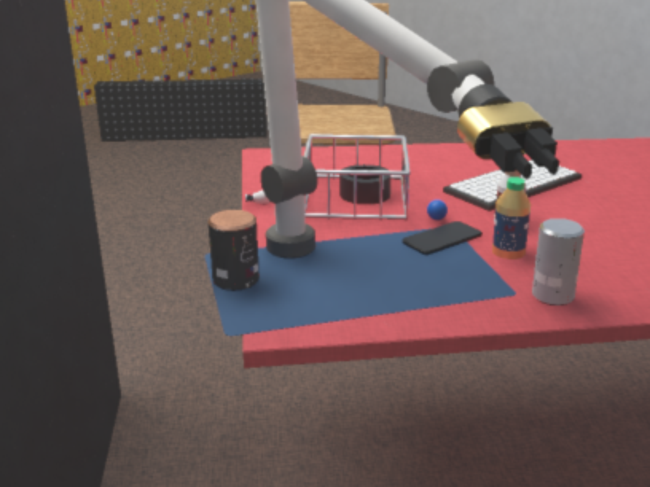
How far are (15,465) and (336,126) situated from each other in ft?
5.99

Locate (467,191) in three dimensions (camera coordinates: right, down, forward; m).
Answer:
(0.291, -0.106, 1.565)

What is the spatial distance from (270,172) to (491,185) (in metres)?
0.54

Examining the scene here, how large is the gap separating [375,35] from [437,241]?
0.41 m

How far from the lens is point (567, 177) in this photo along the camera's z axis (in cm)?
164.8

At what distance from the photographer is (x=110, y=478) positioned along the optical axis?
1.85 meters

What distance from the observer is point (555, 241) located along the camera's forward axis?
3.710 feet

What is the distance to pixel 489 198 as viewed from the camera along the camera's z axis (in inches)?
60.38

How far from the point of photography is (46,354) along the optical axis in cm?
143.0

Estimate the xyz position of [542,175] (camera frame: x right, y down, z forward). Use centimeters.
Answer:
(46.9, -14.7, 164.8)

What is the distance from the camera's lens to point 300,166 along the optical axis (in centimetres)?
129.1

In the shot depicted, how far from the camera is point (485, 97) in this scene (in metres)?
0.99

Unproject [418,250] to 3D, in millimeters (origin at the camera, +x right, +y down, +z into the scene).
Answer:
(163, 12, 1348)

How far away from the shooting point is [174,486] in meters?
1.82

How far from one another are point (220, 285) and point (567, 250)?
0.53 m

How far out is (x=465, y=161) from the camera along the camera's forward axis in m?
1.78
